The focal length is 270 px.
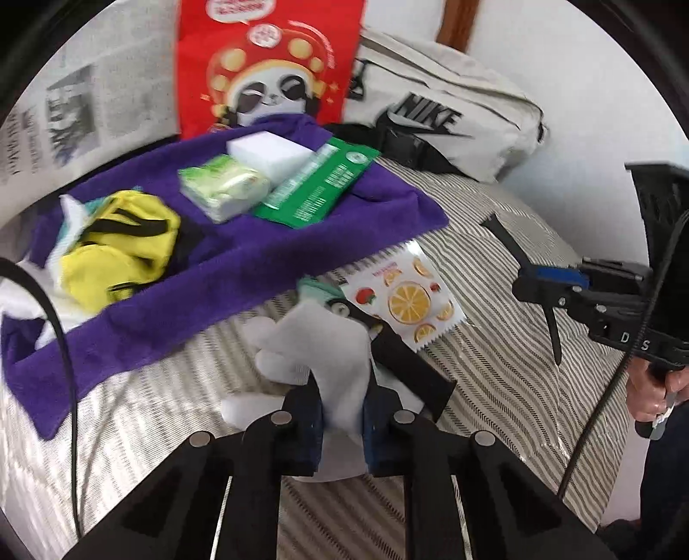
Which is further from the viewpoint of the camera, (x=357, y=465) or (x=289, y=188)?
(x=289, y=188)

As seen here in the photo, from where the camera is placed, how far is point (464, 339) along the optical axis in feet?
0.549

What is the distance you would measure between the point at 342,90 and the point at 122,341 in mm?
381

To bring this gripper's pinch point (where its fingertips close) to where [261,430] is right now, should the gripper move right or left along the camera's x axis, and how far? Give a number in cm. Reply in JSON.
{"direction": "left", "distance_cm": 2.4}

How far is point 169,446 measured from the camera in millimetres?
98

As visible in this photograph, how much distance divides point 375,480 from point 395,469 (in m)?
0.057

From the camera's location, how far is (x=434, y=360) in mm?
155

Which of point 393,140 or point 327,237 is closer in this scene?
point 327,237

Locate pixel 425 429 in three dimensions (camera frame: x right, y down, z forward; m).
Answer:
(0.026, 0.040, 0.071)

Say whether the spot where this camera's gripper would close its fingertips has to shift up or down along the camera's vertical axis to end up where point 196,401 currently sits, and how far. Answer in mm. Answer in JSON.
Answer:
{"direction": "down", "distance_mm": 19}

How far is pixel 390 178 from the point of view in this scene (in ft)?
0.683

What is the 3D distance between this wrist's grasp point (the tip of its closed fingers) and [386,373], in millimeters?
26

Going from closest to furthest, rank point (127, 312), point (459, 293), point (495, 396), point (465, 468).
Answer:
1. point (465, 468)
2. point (127, 312)
3. point (495, 396)
4. point (459, 293)

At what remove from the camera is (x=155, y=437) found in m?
0.099

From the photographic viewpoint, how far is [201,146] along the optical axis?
0.225 metres

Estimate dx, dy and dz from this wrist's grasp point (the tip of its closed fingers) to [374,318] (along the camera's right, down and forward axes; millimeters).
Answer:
(20, -23, 22)

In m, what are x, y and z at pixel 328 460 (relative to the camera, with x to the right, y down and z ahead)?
(-0.005, 0.073, 0.102)

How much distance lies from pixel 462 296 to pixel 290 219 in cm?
14.8

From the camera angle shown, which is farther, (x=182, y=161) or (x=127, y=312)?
(x=182, y=161)

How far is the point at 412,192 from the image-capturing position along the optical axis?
0.646 feet

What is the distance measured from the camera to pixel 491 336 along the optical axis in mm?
173

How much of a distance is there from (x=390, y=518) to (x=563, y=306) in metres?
0.160

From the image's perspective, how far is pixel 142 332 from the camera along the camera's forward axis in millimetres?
105

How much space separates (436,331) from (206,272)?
139 millimetres

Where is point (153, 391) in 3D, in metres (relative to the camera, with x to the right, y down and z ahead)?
(-0.103, 0.052, 0.113)

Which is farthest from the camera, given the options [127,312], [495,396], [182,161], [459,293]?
[182,161]

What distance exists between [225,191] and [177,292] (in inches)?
3.86
